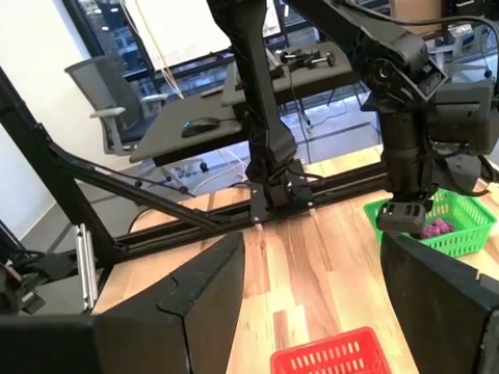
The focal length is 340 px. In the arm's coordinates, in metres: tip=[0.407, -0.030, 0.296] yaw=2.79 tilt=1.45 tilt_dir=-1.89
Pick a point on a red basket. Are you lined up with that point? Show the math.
Red basket: pixel (347, 353)
Spot straight below the gripper: below the picture
Error right in the picture ≈ -0.011 m
Error up in the picture ≈ 0.145 m
Picture right, in the arm's axes = (cos(yaw), sin(yaw)) = (cos(2.79), sin(2.79)) = (-0.939, 0.344)
Picture up, in the arm's axes = (-sin(yaw), cos(yaw)) = (-0.344, -0.939)
Move = error right × picture right + error up × picture up = -0.011 × (-0.939, 0.344) + 0.145 × (-0.344, -0.939) = (-0.040, -0.140) m
New position = tip + move = (0.407, -0.030) + (-0.040, -0.140) = (0.367, -0.170) m
Length of the move = √((-0.040)² + (-0.140)²) = 0.146 m
Lined up (within 0.02 m)? 0.146 ≥ 0.02, so no
